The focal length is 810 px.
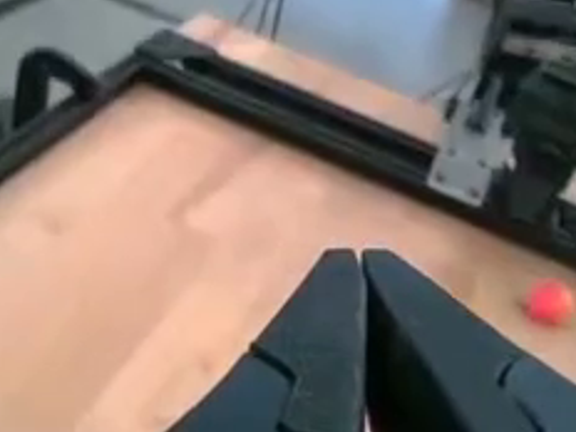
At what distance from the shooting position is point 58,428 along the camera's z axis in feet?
1.465

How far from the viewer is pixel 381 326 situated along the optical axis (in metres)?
0.087

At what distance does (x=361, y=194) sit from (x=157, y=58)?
234 millimetres

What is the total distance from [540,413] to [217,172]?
605 mm

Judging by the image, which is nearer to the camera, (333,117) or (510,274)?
(510,274)

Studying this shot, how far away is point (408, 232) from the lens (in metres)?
0.669

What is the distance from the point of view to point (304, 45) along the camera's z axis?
9.211 feet

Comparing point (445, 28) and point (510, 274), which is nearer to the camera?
point (510, 274)

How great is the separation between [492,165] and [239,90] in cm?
24.5

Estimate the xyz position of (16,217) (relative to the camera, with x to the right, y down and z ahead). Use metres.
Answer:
(-0.191, 0.000, 0.563)

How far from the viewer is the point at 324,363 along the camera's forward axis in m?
0.074

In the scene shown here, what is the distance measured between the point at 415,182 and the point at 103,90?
0.282 meters

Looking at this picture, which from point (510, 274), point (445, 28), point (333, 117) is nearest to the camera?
point (510, 274)

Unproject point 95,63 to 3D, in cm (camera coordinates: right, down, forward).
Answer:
(-57.9, -46.0, 237.8)

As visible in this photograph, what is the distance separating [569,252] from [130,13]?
88.87 inches

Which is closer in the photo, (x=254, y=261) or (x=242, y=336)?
(x=242, y=336)

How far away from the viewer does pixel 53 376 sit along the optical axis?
471 millimetres

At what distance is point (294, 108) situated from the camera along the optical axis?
75.2cm

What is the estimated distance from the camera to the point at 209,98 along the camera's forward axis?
732 mm

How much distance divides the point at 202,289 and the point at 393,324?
1.571 feet

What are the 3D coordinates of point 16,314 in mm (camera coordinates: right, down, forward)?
(-167, 59, 498)

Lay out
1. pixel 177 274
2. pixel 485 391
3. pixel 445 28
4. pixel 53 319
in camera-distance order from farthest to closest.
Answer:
pixel 445 28 → pixel 177 274 → pixel 53 319 → pixel 485 391

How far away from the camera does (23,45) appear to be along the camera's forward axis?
2354 millimetres
